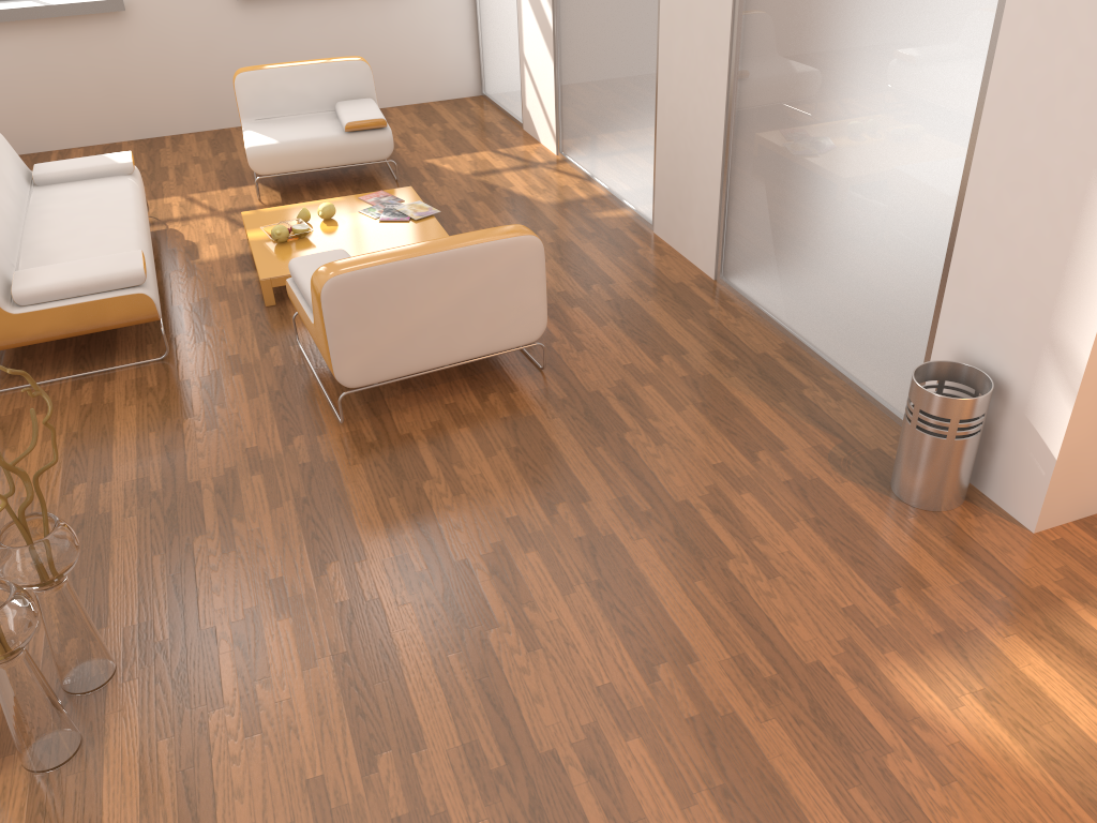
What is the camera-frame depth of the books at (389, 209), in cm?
540.2
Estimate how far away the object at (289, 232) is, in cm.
509.0
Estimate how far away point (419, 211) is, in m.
5.349
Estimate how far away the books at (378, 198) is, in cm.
554.2
